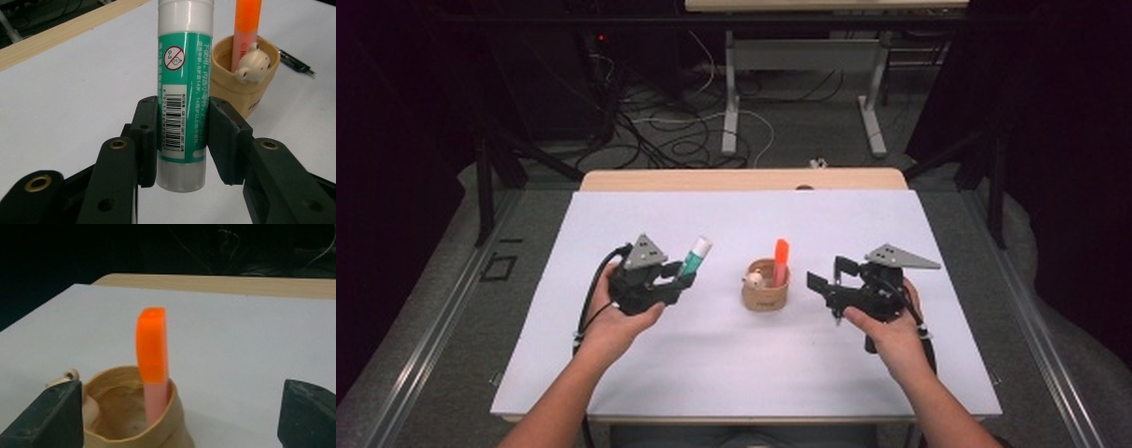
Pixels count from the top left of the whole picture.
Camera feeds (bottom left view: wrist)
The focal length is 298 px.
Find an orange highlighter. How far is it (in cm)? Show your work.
Location: (153, 354)
Edges: (139, 367), (167, 366)
Apparent span = sqrt((167 - 139)^2 + (367 - 366)^2) = 28 px
Actual span: about 1.7 cm
Depth = focal length * actual span / apparent span = 298 * 1.7 / 28 = 18.1 cm
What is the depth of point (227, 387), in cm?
28.7
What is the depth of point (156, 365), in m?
0.172
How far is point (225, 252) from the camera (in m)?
1.859
